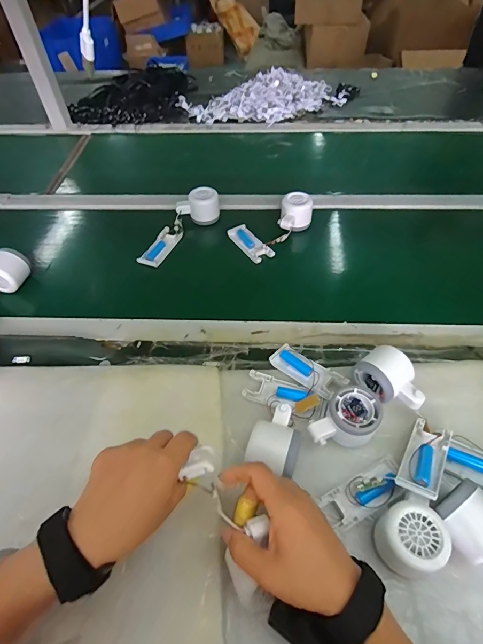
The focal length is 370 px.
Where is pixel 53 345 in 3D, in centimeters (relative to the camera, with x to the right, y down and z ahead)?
(-27.7, 3.5, 53.7)

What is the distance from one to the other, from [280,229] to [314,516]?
1.648 ft

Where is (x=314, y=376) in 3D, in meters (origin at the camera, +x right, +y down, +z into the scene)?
(0.095, 0.071, 0.477)

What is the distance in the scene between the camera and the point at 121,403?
1.532ft

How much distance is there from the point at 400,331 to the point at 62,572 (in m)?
0.486

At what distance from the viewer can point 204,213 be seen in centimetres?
71.3

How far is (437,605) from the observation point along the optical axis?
0.342 meters

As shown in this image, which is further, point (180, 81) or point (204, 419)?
point (180, 81)

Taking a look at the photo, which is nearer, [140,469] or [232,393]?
[140,469]

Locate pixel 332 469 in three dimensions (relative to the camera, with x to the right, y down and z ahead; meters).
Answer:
(0.104, 0.169, 0.417)

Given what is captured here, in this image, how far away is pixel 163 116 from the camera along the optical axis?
3.370 ft

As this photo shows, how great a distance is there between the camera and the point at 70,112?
1.016 m

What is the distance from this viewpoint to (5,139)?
101.4 centimetres

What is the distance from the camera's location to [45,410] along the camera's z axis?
18.66 inches

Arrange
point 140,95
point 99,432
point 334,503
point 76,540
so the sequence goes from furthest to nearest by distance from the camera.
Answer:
point 140,95
point 99,432
point 334,503
point 76,540

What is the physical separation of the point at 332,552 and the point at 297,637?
84mm

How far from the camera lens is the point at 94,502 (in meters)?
0.296

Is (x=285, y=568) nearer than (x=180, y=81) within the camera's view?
Yes

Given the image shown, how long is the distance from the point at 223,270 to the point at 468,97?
0.939 meters

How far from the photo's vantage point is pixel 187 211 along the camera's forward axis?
0.716 m

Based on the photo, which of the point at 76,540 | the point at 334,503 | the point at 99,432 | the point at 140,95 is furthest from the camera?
the point at 140,95

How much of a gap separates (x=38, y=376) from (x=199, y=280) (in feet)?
1.240

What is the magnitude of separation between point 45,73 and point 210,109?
1.367 feet
